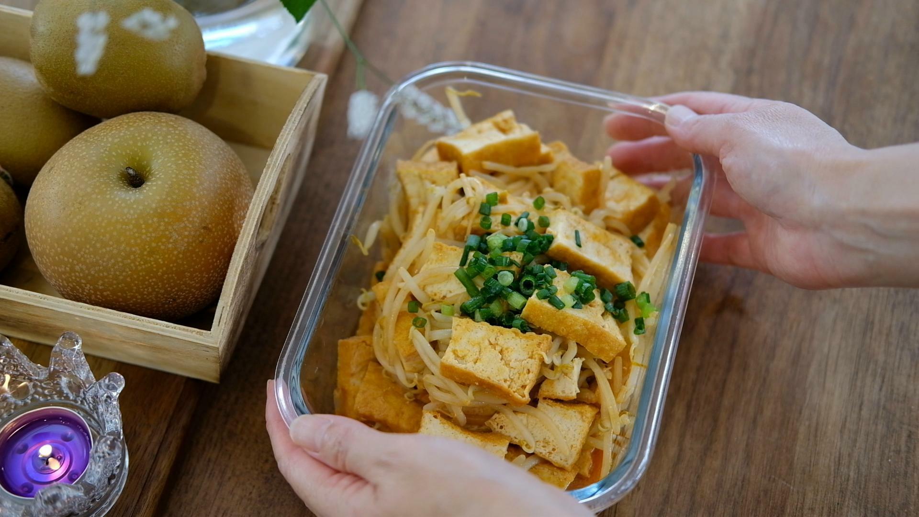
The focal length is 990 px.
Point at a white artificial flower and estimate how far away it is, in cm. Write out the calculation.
Position in the image: (90, 41)
Endpoints: (84, 74), (95, 11)
Size in pixels = sqrt((95 - 84)**2 + (74 - 11)**2) = 64 px
Real size ~ 2.6 cm
Distance = focal length * real size / size in pixels = 990 * 2.6 / 64 = 40.2 cm
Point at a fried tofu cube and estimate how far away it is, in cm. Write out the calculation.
Position in the image: (494, 144)
Endpoints: (436, 145), (541, 142)
Size in pixels = sqrt((541 - 436)**2 + (145 - 142)**2) = 105 px
Real size ~ 4.7 cm
Distance = focal length * real size / size in pixels = 990 * 4.7 / 105 = 44.3 cm
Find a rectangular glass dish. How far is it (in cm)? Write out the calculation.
Position in the image: (371, 206)
Endpoints: (320, 254), (702, 224)
Size in pixels = sqrt((702 - 320)**2 + (254 - 224)**2) = 383 px
Real size ~ 16.3 cm
Distance = focal length * real size / size in pixels = 990 * 16.3 / 383 = 42.1 cm
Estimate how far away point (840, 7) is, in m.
0.544
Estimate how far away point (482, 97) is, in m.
0.499
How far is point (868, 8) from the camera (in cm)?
54.4
